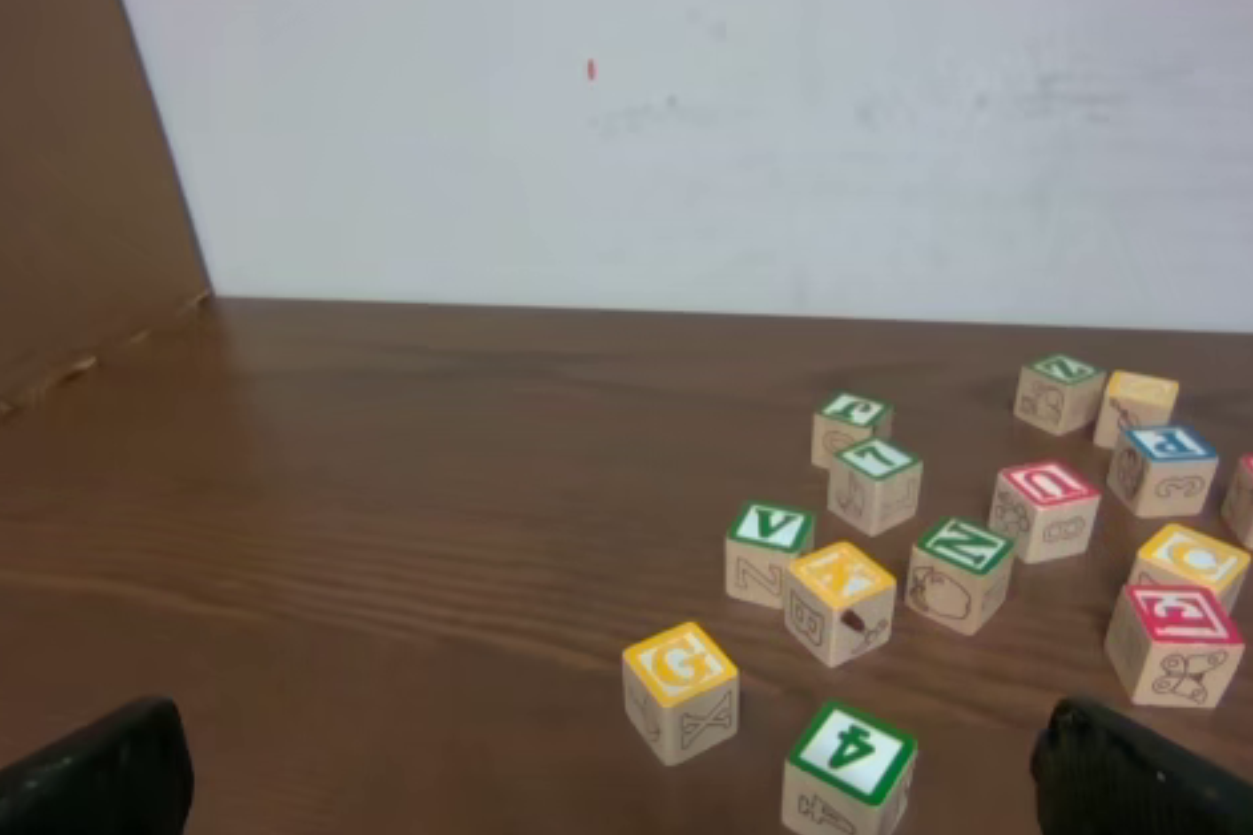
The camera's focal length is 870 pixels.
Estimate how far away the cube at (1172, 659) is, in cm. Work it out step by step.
Actual span ≈ 4.1 cm
Edge pixels: (1170, 706), (1177, 587)
Apparent span = √((1177 − 1170)² + (706 − 587)²) = 119 px
Depth = focal length × actual span / apparent span = 870 × 4.1 / 119 = 30.0 cm
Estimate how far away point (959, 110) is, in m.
0.52
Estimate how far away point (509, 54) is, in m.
0.57
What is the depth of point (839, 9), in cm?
50.9
